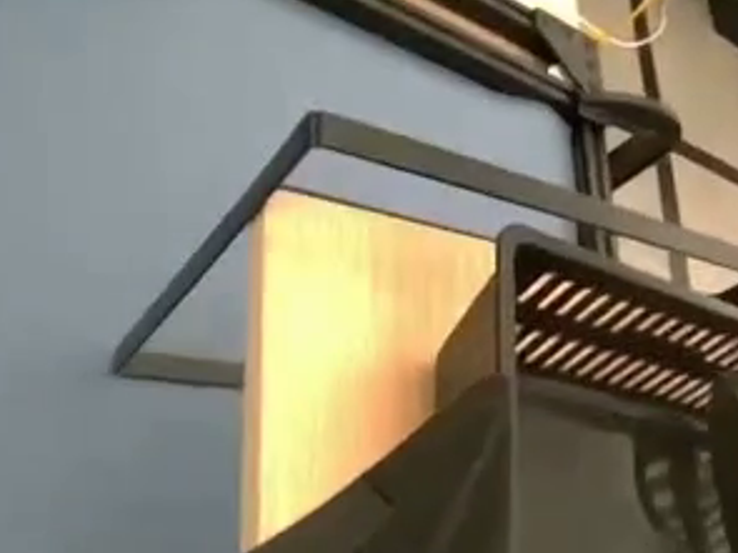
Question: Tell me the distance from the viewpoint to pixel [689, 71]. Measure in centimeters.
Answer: 258.3 cm

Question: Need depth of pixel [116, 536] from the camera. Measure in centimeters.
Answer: 32.9 cm

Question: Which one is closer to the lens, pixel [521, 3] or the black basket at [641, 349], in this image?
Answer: The black basket at [641, 349]

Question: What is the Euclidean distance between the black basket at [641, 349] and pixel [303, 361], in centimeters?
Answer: 10.2 cm

